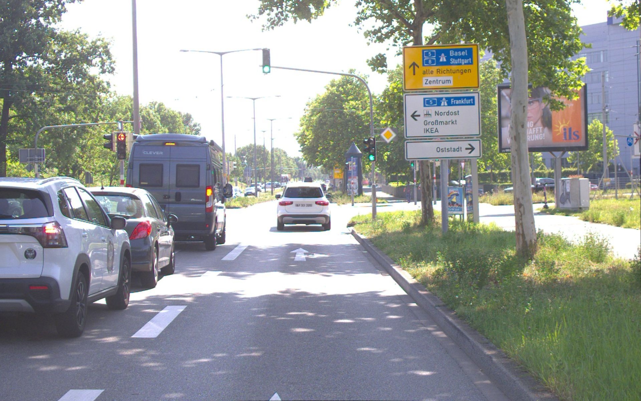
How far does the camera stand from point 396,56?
110 ft

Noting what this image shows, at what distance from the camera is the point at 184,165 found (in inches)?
1032

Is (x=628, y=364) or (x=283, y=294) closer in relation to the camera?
(x=628, y=364)

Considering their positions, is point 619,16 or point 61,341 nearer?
point 61,341

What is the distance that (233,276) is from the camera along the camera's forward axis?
750 inches

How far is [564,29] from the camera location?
93.1ft

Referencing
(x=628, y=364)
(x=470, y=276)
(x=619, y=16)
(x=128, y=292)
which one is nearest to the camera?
(x=628, y=364)

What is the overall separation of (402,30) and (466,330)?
2339 cm

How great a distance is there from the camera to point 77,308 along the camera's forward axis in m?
10.9

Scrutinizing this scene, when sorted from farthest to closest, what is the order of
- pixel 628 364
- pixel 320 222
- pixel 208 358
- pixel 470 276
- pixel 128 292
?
pixel 320 222
pixel 470 276
pixel 128 292
pixel 208 358
pixel 628 364

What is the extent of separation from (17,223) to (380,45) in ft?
78.6

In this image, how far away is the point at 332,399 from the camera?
8.02 meters

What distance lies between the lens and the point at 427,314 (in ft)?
45.2

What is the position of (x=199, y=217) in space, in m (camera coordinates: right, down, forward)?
(-2.71, 0.48, 26.14)

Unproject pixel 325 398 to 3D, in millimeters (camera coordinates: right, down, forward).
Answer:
(51, 1447, 8247)

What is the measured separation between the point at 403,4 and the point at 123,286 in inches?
822

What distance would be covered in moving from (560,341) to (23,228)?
4.89 metres

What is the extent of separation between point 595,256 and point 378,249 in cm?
731

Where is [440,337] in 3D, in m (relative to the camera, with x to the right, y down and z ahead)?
(1.24, 1.41, 11.54)

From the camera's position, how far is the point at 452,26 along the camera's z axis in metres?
36.7

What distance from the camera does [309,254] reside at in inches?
1006

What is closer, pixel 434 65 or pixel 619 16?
pixel 619 16

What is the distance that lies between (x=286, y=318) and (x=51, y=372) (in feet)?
14.1
